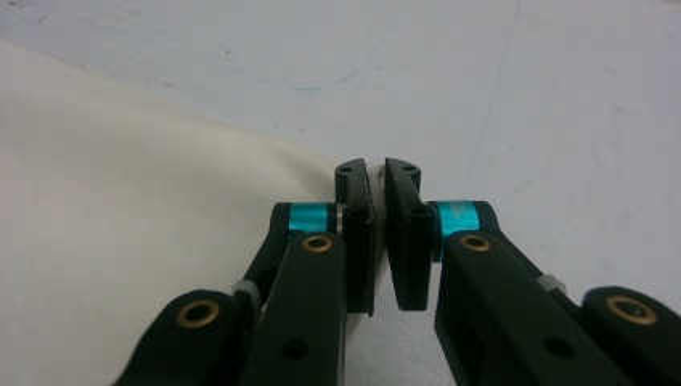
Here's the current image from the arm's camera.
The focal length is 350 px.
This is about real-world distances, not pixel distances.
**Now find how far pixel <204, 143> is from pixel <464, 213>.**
approximately 124 mm

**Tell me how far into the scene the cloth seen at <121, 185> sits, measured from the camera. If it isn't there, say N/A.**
approximately 148 mm

